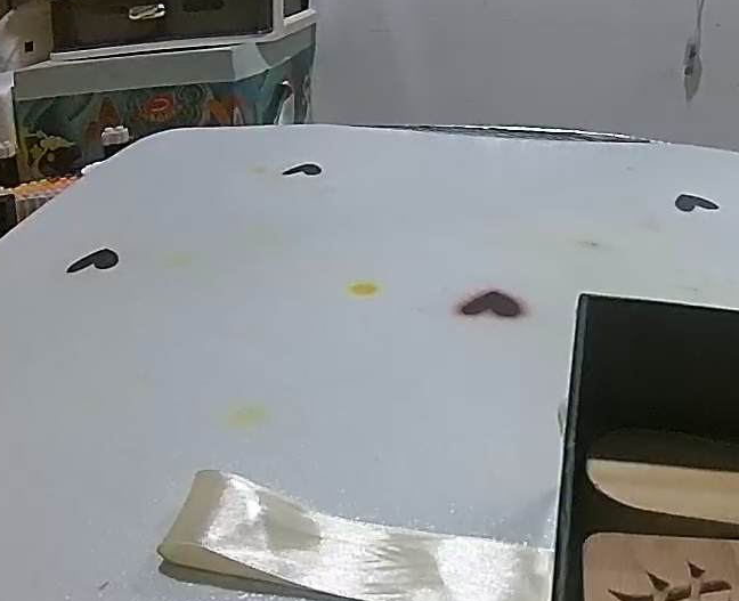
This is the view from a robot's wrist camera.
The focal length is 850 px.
greater camera distance (point (374, 180), point (715, 322)): Point (374, 180).
point (518, 416) depth estimate: 30.4 cm.
Distance (point (374, 180), point (429, 176)): 3.5 cm.
